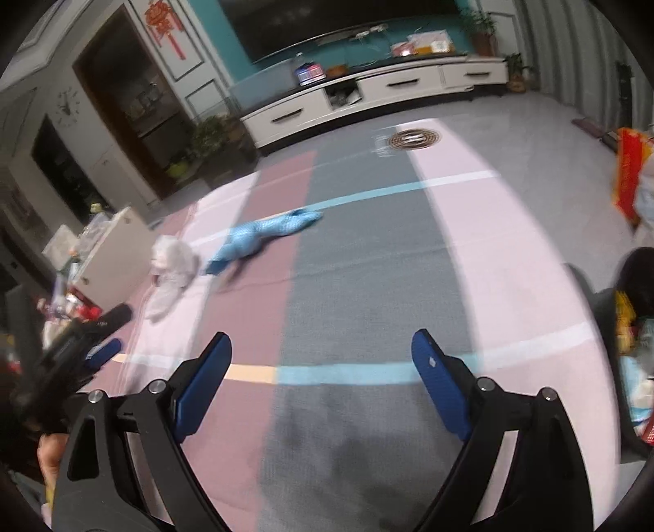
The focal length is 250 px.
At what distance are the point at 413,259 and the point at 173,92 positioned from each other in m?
2.388

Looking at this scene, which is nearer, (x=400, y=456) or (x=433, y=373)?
(x=433, y=373)

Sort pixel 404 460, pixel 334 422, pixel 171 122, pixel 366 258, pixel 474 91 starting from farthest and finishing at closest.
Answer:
pixel 171 122 → pixel 474 91 → pixel 366 258 → pixel 334 422 → pixel 404 460

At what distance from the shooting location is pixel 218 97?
63.00 inches

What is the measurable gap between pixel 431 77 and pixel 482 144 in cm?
75.3

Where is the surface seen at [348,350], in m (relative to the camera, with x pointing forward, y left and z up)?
(0.186, -0.018, -0.065)

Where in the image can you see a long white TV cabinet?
[368, 94]

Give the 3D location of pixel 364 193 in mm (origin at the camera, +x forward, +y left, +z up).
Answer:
(302, -51, 90)

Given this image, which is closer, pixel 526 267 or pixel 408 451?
pixel 408 451

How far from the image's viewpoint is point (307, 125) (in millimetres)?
1583

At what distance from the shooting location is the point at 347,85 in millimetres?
1405

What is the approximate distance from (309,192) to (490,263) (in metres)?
0.255

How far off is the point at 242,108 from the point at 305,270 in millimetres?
1845

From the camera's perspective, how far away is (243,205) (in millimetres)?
405

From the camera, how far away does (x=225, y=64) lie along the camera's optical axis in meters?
1.388

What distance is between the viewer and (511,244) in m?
0.183

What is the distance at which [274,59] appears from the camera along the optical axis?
4.586 feet

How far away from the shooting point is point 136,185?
7.091 feet
